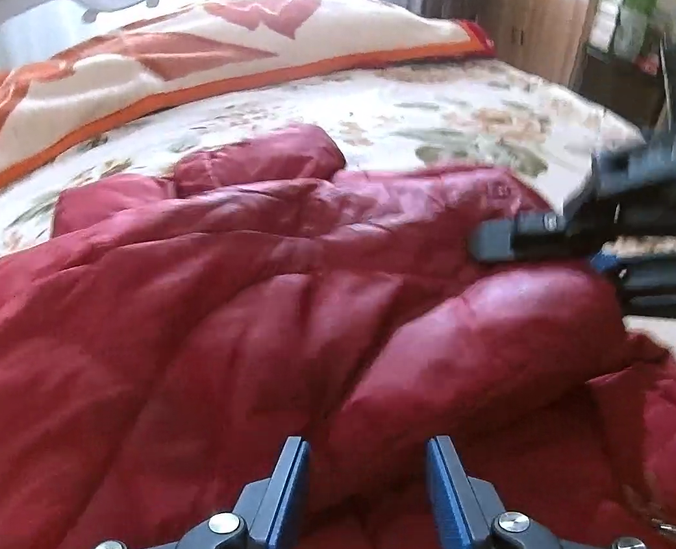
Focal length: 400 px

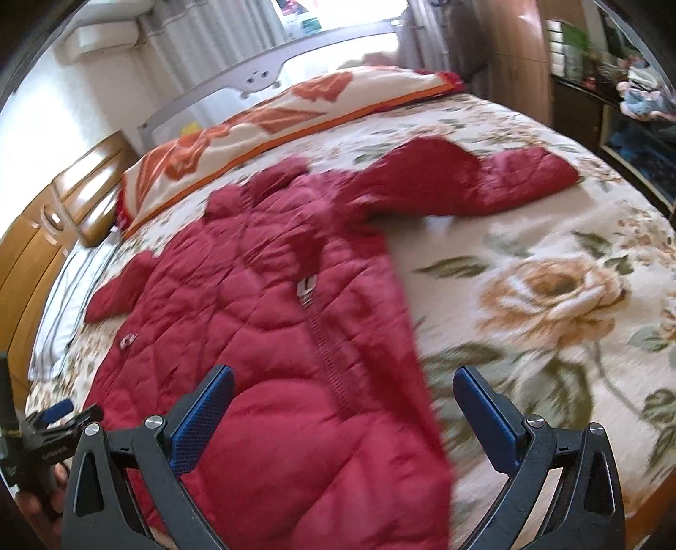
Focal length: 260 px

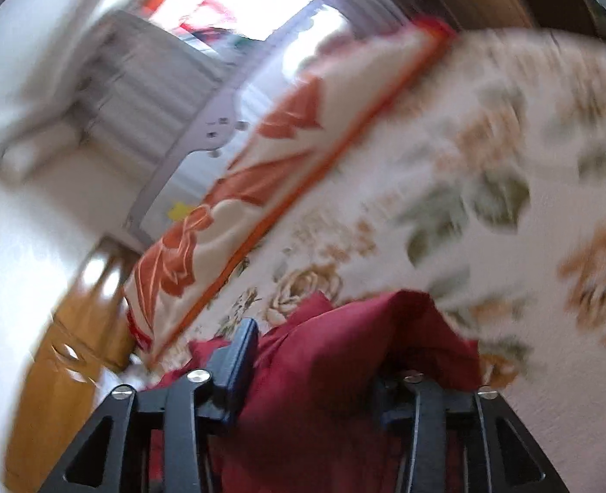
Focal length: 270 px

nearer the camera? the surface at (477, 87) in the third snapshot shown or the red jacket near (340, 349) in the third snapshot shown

The red jacket near (340, 349) in the third snapshot shown.

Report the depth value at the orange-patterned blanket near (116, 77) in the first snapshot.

0.510 m.

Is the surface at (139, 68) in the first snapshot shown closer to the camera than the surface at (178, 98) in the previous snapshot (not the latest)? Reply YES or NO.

YES.

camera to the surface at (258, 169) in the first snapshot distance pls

0.292 m.

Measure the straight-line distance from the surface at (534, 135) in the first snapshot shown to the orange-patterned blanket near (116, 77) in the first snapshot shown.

0.616 m.

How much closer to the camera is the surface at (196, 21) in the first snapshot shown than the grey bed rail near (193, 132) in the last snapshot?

0.580 m.

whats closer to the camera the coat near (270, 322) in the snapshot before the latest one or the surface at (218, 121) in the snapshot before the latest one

The coat near (270, 322) in the snapshot before the latest one.

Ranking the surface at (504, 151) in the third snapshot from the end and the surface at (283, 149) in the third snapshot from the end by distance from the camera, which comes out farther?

The surface at (504, 151) in the third snapshot from the end.

